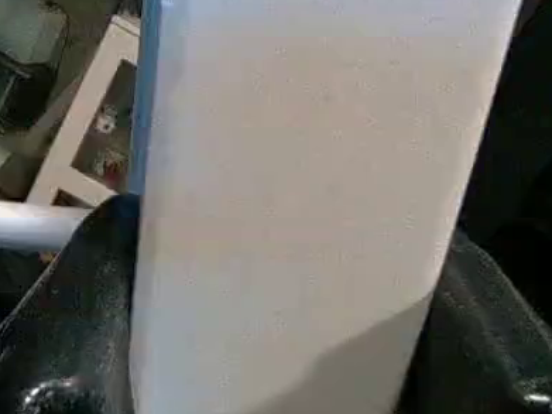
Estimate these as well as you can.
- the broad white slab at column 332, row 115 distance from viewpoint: 70mm
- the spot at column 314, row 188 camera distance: 73mm
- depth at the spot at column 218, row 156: 70mm
